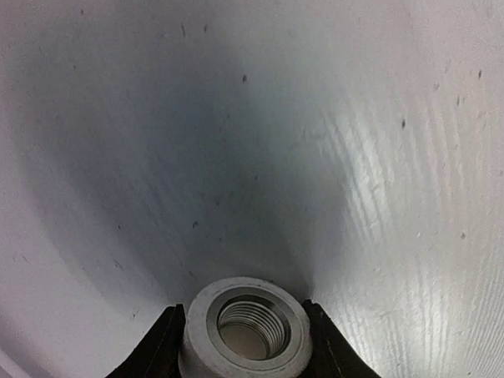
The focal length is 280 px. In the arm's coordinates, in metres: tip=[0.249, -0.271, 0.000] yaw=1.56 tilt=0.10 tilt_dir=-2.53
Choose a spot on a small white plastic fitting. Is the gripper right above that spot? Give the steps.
Small white plastic fitting: pixel (248, 330)
Where the gripper would land: (246, 316)
Gap right in the image ≈ 0.001 m
Gap up in the image ≈ 0.002 m
Image right, in the arm's axes = (cos(yaw), sin(yaw)) = (cos(1.56), sin(1.56)) = (0.011, 1.000)
Image up, in the arm's axes = (-sin(yaw), cos(yaw)) = (-1.000, 0.011)
Move = gap right × image right + gap up × image up = 0.001 × (0.011, 1.000) + 0.002 × (-1.000, 0.011) = (-0.002, 0.001) m
Goal = tip + move = (0.249, -0.271) + (-0.002, 0.001) = (0.247, -0.270) m
Distance to move = √((-0.002)² + 0.001²) = 0.002 m
Lined up (within 0.02 m)? 0.002 < 0.02, so yes
